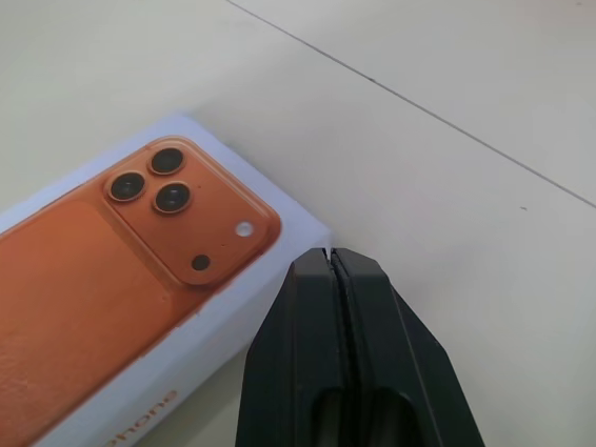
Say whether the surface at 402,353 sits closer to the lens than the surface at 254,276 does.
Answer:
yes
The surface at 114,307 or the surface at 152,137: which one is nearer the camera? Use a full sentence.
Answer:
Between the surface at 114,307 and the surface at 152,137, the one that comes first in depth is the surface at 114,307.
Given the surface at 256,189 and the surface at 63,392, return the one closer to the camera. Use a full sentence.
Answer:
From the camera's viewpoint, the closer of the surface at 256,189 and the surface at 63,392 is the surface at 63,392.
